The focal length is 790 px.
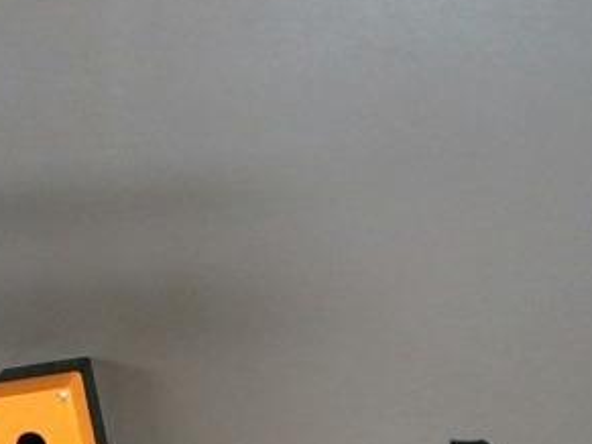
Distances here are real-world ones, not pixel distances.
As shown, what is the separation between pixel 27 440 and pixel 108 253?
0.146 m

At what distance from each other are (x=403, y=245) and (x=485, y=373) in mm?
121

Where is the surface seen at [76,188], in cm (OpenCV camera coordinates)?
(-16.7, -2.6, 59.1)

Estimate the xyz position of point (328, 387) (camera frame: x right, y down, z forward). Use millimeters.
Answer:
(25, 129, 626)

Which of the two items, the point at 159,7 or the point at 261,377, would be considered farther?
the point at 261,377

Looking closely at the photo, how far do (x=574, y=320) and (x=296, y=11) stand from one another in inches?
12.55

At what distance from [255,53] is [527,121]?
8.23 inches

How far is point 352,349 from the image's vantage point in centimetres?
62.0

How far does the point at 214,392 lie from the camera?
625 mm

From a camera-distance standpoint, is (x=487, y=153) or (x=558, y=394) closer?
(x=487, y=153)

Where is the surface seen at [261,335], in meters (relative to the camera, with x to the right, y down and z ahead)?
(-0.027, 0.087, 0.617)

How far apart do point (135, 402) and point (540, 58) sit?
40.6cm

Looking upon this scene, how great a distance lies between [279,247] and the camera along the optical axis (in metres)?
0.603

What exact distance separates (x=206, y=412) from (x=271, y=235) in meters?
0.151

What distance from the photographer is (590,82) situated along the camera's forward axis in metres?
0.584

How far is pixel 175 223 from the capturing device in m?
0.598

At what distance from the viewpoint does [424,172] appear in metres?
0.595

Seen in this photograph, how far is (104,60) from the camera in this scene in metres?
0.573

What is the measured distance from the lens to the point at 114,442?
2.070 ft

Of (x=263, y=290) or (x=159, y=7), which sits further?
(x=263, y=290)

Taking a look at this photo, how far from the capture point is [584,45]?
0.579m
